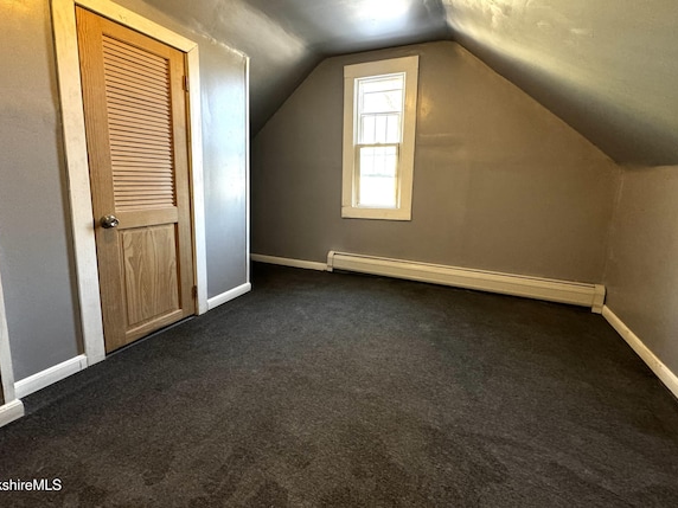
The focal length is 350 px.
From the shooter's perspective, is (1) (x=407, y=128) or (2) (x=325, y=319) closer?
(2) (x=325, y=319)

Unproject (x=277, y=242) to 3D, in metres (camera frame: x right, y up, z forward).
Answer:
(-0.80, 0.16, 4.68)

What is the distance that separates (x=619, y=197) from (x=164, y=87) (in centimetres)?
375

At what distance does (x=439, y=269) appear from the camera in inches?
147

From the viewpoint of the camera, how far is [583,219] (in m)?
3.14

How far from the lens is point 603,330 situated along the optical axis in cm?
268

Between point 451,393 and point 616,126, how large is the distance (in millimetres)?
2057

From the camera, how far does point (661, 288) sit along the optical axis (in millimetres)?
2129

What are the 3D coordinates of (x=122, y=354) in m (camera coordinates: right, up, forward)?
(-1.37, -0.64, 2.28)

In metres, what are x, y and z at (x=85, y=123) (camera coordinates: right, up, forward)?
(-1.40, 0.72, 1.99)

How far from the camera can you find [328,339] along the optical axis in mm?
2527

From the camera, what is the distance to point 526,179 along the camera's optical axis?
3.31 metres

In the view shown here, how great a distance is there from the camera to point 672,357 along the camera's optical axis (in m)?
1.93

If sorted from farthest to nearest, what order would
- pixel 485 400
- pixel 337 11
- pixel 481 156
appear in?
pixel 481 156, pixel 337 11, pixel 485 400

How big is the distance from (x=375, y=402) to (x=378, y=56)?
11.4ft

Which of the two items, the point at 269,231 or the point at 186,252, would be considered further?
the point at 269,231

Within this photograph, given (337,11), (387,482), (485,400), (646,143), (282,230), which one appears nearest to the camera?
(387,482)

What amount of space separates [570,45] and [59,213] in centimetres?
278

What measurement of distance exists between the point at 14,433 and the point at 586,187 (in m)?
4.21

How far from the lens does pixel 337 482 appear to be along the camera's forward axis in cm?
132

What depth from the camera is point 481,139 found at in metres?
3.44

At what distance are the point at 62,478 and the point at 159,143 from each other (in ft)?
6.41

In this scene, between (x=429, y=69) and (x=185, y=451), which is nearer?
(x=185, y=451)
